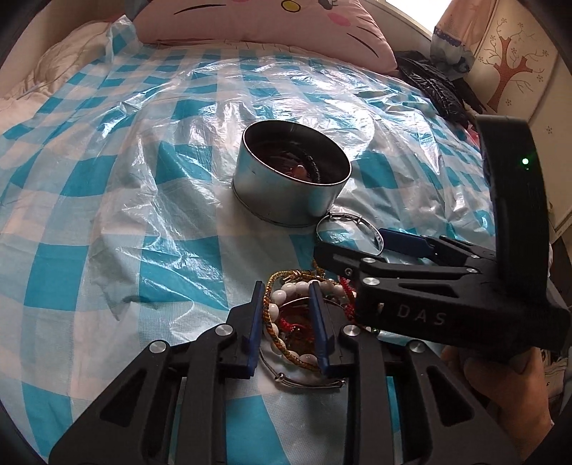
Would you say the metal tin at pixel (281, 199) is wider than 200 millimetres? No
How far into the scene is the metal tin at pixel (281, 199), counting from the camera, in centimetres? 16.1
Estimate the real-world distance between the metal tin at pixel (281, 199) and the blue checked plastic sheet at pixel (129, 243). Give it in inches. 4.4
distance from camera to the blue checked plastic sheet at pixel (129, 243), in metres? 0.121
